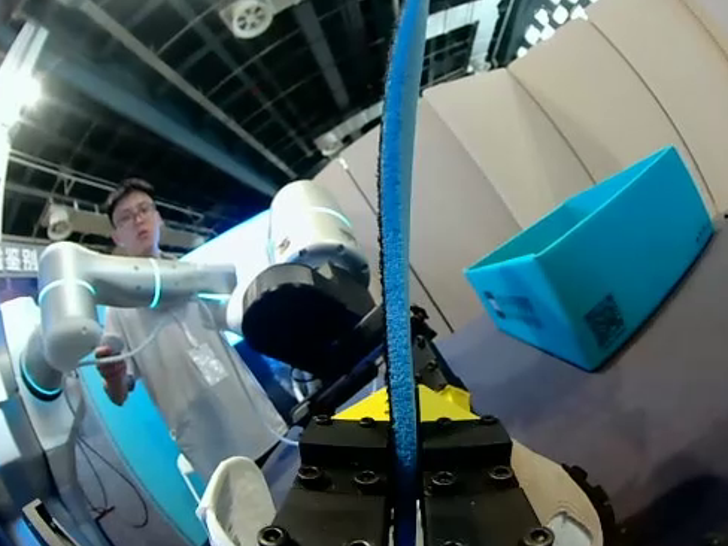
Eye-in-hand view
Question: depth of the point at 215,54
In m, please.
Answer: 3.171

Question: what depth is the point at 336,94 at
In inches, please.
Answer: 199.8

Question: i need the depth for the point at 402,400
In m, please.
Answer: 0.076

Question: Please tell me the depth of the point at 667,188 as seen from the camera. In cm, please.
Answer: 23.6

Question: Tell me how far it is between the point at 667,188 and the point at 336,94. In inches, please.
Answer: 229.9

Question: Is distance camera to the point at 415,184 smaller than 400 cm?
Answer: yes

